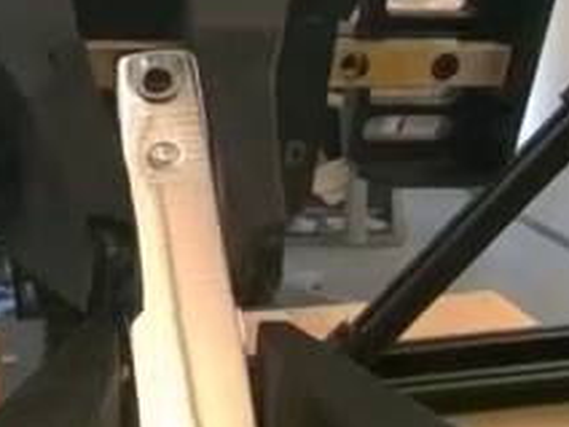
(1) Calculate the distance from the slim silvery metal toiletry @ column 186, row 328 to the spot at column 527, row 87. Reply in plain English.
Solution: Estimated: 0.124 metres.
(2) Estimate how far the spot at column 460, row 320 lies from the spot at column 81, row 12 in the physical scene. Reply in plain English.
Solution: About 0.568 metres, straight-line.
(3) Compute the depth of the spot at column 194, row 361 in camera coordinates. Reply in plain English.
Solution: Around 0.097 metres.
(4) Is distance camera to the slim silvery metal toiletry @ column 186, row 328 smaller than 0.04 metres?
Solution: no
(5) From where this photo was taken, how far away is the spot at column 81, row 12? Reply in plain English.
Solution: Estimated at 0.168 metres.
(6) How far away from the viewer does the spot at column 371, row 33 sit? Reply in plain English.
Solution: It's about 0.192 metres away.
